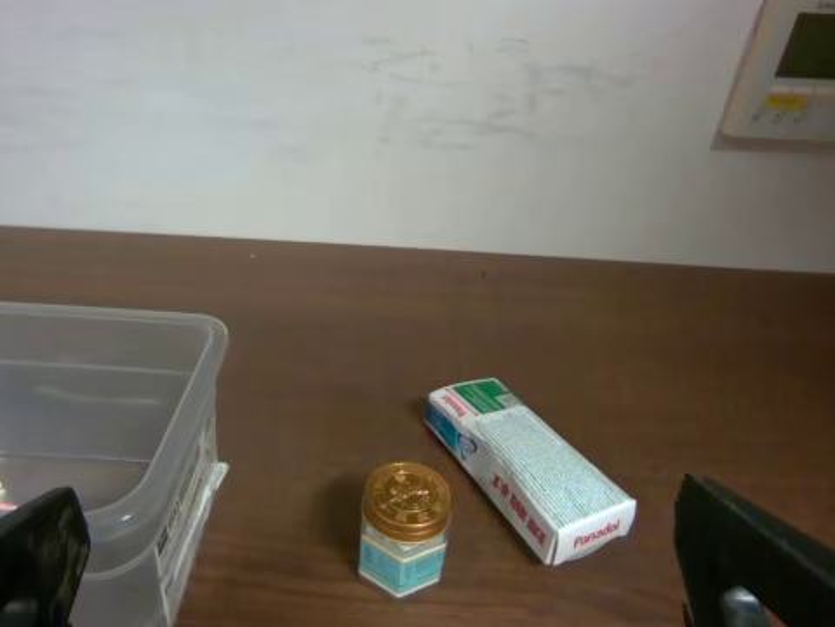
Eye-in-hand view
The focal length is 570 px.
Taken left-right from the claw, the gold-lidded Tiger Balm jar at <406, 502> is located twenty-one millimetres right.
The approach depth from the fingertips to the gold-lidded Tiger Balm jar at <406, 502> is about one hundred twenty millimetres.
